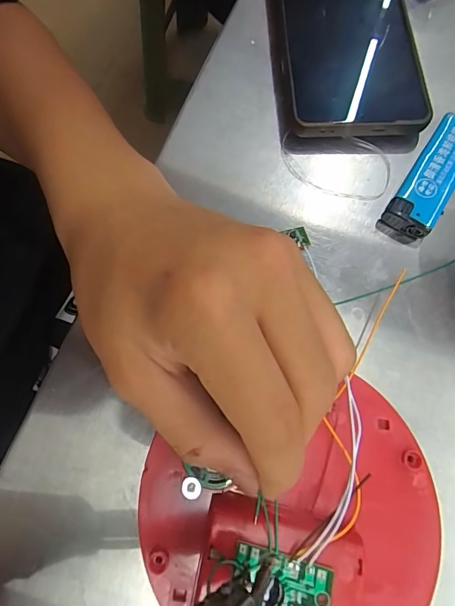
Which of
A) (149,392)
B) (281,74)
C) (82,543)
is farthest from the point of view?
(82,543)

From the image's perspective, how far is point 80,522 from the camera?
0.260 meters

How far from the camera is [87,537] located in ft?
0.843

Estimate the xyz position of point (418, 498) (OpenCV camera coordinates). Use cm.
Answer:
(8.0, 7.9, 18.0)

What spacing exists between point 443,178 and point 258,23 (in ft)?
0.501

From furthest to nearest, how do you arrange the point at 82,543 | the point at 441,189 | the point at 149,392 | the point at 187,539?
the point at 82,543 → the point at 441,189 → the point at 187,539 → the point at 149,392

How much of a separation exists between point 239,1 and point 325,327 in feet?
0.772

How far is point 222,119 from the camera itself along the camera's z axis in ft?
0.728

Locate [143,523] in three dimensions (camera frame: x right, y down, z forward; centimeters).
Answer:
(-3.5, 9.0, 17.6)

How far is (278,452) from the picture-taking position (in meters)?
0.123

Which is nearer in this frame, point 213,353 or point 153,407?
point 213,353

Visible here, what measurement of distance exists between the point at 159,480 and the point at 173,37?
127.2cm

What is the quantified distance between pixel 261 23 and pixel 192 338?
229 mm

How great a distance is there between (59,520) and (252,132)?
265 millimetres

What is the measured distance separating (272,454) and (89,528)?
0.191 m

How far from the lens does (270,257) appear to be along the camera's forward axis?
0.400 feet

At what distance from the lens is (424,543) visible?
177 mm

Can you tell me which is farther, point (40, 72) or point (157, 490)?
point (40, 72)

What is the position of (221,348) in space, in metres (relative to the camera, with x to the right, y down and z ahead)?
(-0.002, 0.012, 0.112)

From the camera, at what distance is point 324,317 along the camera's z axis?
145mm

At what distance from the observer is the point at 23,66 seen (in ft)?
0.712

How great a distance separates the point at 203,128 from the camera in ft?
0.722
